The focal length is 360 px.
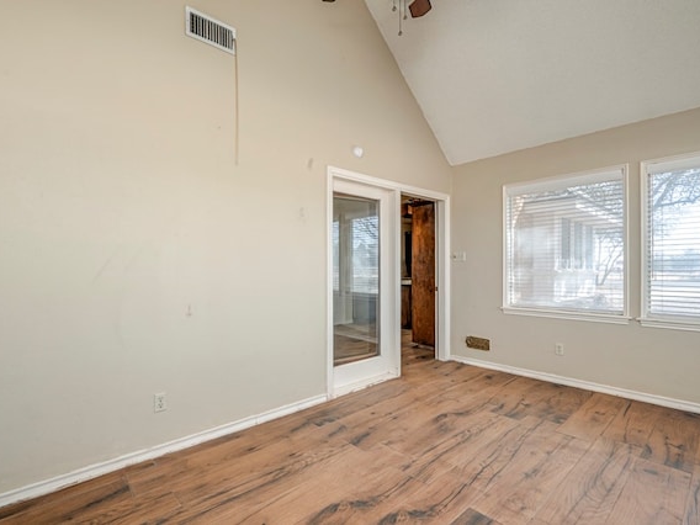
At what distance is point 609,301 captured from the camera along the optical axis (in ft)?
12.1

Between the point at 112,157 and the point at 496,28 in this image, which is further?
the point at 496,28

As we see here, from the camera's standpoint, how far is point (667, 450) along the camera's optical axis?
8.38 feet

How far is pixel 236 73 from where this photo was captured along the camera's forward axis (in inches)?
107

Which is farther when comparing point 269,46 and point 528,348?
point 528,348

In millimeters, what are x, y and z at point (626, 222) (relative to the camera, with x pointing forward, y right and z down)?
(3550, 2640, -384)

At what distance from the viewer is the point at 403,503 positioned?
6.40 feet

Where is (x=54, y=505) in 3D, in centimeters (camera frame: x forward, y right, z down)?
(186, -156, 129)

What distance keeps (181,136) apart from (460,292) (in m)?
3.73

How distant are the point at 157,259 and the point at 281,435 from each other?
1552mm

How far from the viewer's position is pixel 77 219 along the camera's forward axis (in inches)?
80.5

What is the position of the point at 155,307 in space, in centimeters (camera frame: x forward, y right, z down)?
(234, -128, 30)

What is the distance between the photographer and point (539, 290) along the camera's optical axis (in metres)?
4.19

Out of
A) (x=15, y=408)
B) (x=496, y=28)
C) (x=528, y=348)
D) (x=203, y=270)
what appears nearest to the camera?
(x=15, y=408)

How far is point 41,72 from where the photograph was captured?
1931 mm

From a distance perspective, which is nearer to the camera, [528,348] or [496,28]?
[496,28]

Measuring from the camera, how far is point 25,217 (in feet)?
6.22

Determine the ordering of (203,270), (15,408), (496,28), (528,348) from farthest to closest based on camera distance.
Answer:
(528,348), (496,28), (203,270), (15,408)

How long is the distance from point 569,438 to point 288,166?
9.93ft

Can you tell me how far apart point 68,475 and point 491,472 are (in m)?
2.50

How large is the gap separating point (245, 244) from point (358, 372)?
1.86 meters

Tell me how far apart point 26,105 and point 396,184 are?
10.2ft

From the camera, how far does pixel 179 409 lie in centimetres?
246
